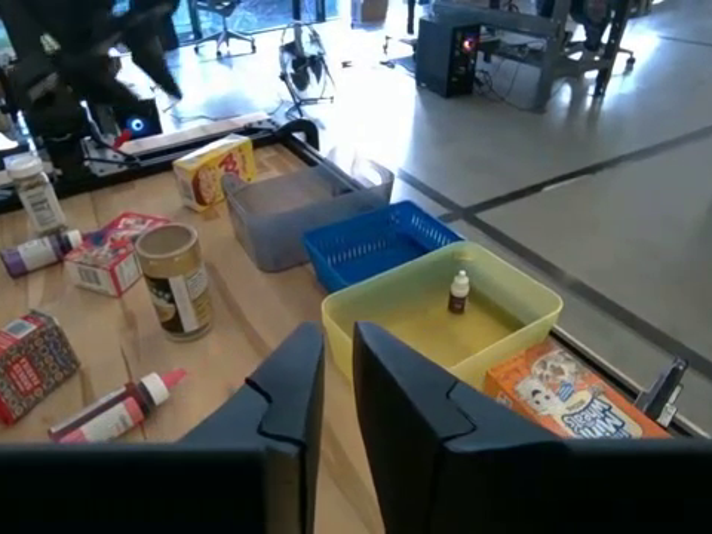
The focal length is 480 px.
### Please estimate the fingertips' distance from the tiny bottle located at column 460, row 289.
Roughly 15.9 inches.

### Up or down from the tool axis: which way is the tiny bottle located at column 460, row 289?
Down.

